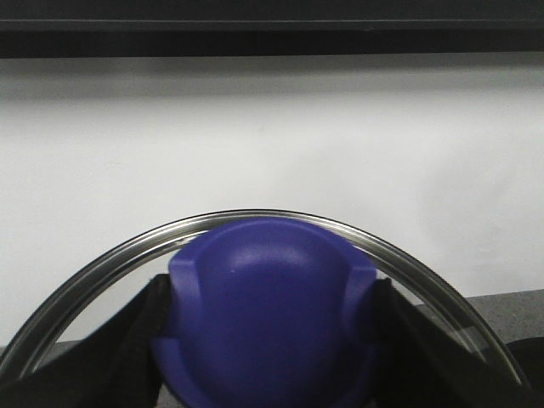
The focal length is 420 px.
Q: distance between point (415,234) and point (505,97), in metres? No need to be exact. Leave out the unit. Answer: 0.16
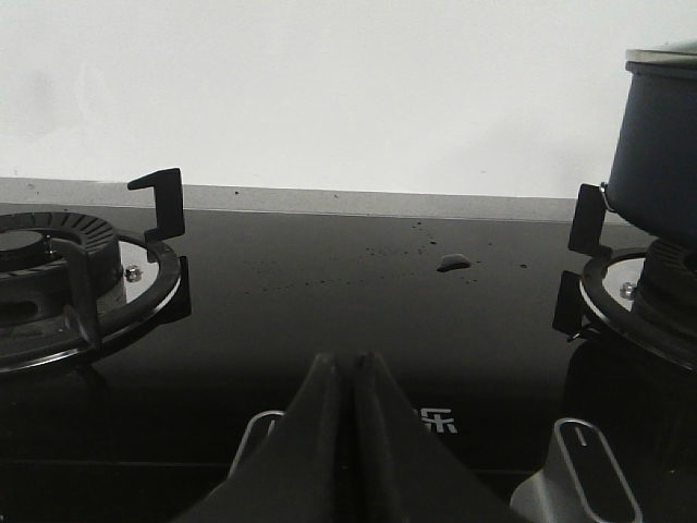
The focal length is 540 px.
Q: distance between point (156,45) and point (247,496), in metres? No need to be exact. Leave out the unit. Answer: 0.53
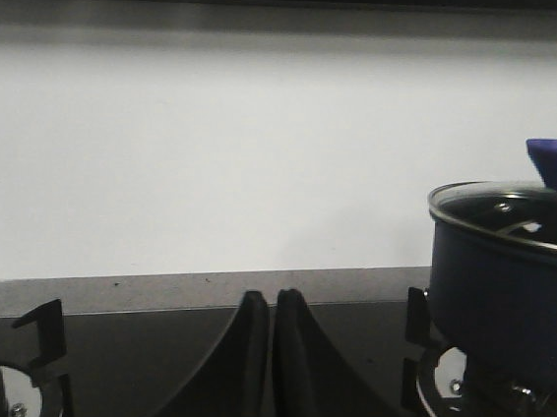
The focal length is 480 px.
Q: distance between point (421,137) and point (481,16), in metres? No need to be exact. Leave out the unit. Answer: 0.15
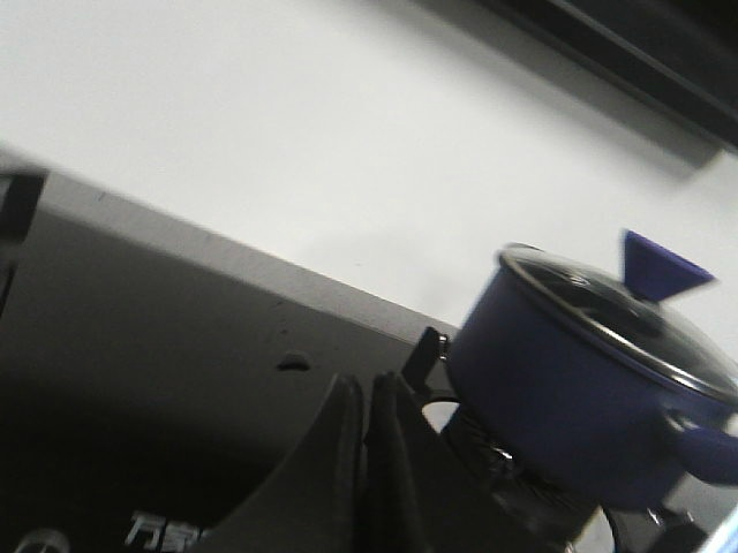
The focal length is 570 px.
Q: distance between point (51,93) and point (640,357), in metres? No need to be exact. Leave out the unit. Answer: 0.51
